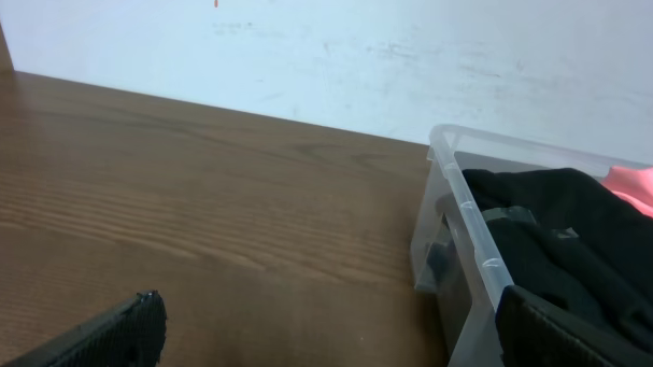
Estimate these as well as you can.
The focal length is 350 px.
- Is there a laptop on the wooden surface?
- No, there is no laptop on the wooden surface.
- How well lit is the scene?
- Evenly and fairly brightly lit
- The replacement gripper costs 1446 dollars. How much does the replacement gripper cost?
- The replacement gripper costs 1446 dollars.
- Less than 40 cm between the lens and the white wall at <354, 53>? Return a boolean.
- False
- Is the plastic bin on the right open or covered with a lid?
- Open, with no lid on
